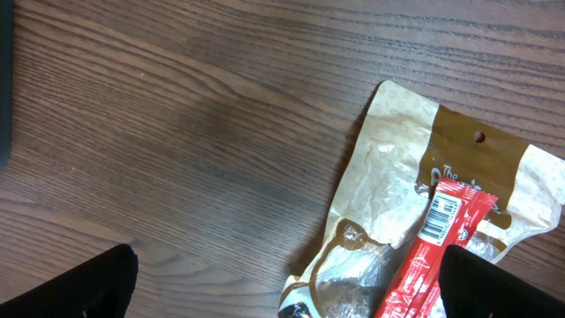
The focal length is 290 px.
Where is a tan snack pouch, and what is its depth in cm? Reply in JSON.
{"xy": [422, 142], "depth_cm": 19.3}
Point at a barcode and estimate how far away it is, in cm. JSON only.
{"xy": [444, 208], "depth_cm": 17.7}
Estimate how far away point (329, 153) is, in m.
0.21
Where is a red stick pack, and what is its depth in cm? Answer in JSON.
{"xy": [462, 204], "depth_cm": 17.5}
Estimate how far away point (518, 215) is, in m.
0.19
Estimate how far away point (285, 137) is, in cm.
21.2
